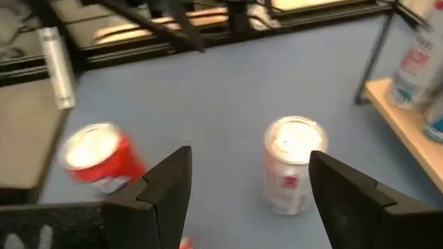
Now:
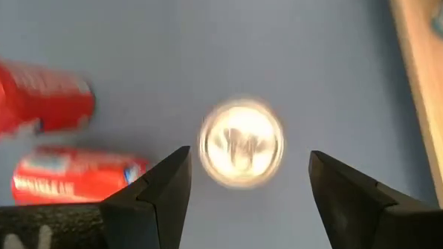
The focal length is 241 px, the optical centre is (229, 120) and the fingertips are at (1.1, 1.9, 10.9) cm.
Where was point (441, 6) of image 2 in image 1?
[425, 122]
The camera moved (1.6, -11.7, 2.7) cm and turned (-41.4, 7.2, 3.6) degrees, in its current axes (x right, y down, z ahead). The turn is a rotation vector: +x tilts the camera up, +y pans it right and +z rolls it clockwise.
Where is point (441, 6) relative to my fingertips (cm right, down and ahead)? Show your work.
In image 1: (425, 122)
Lens distortion: small
Without the rotation = (425, 122) rotated by (41.4, -7.2, -3.6) degrees = (425, -94)
Shift in y = -94 - 6 = -100 px
Pixels from centre = -94 - 120 = -214 px
Depth = (focal length * move down - pixels from centre * move ahead) / shift = (241 * (-11.7) - (-214) * 2.7) / (-100) = (-2819.7 - (-577.8)) / (-100) = -2241.9 / (-100) = 22.4 cm
Right of the camera = (x - centre x) * depth / focal length = (441 - 229) * 22.4 / 241 = 19.7 cm
Down from the camera = (y - centre y) * depth / focal length = (6 - 120) * 22.4 / 241 = -10.6 cm
From the fingertips = (right, down, depth) - fingertips = (19.7, -10.6, 22.4) - (1.1, 1.9, 10.9) = (18.6, -12.5, 11.5) cm
Between the fingers? no
